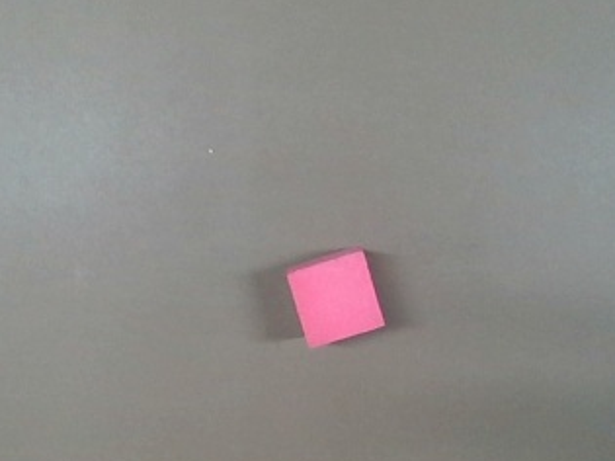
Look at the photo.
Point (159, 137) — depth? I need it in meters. Point (159, 137) sits about 0.617 m away.
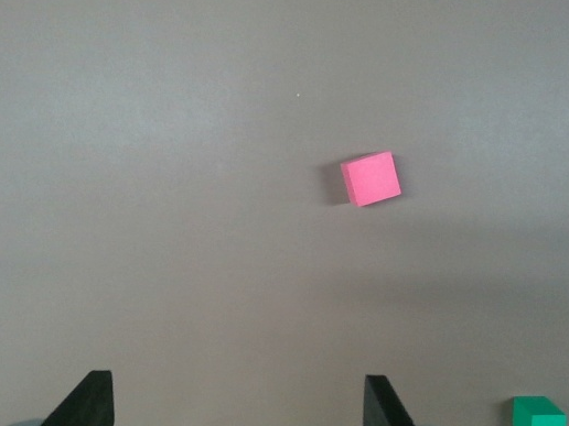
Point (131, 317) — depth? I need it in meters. Point (131, 317) sits about 0.651 m away.
